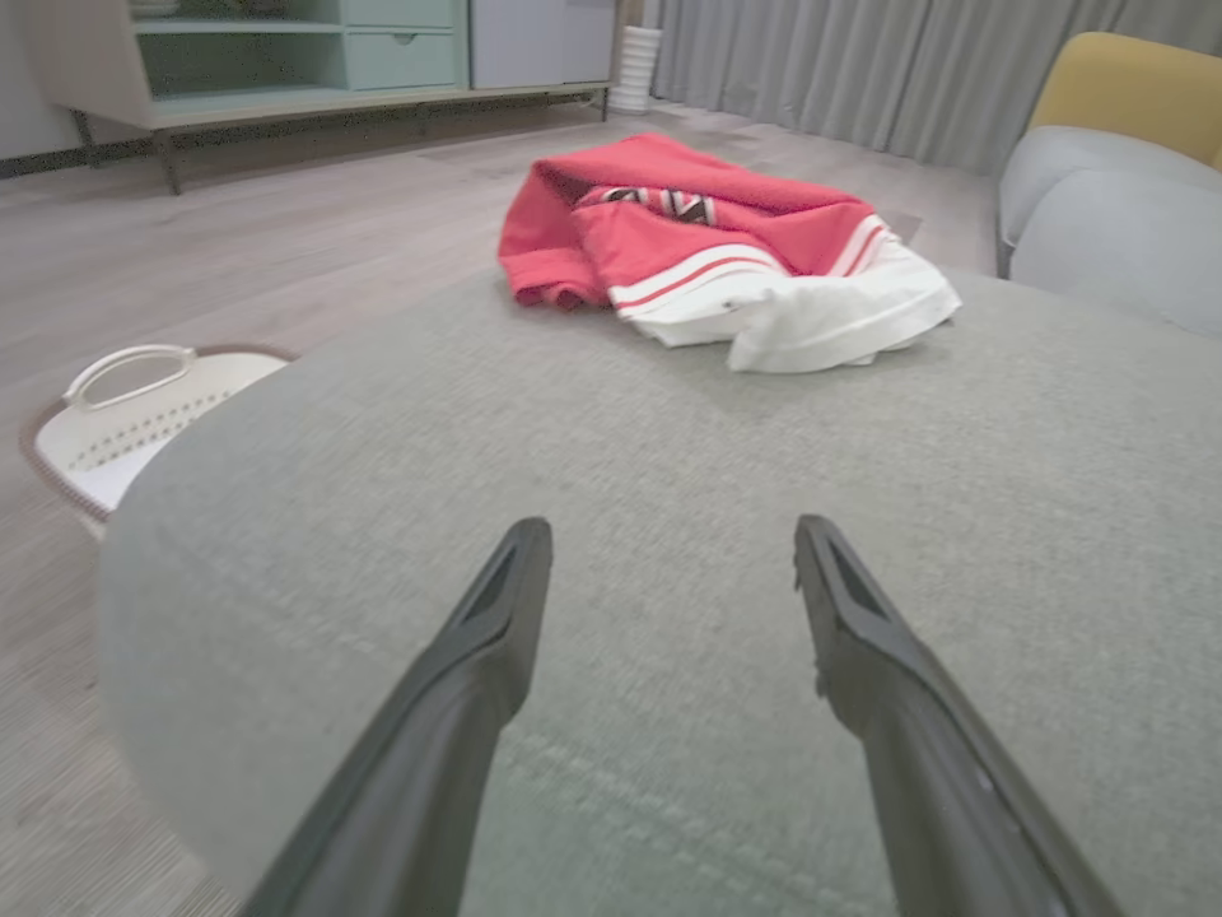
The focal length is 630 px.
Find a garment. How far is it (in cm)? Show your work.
Location: (721, 255)
Edges: (518, 196), (933, 327)
Apparent size = √((933 - 518)² + (327 - 196)²) = 435 px
Real size ≈ 21.8 cm
Depth = focal length · real size / apparent size = 630 · 21.8 / 435 = 31.6 cm
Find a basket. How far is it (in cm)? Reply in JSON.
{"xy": [141, 406], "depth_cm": 59.5}
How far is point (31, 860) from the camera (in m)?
0.389
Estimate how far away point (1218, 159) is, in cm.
205.1
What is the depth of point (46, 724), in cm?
46.0
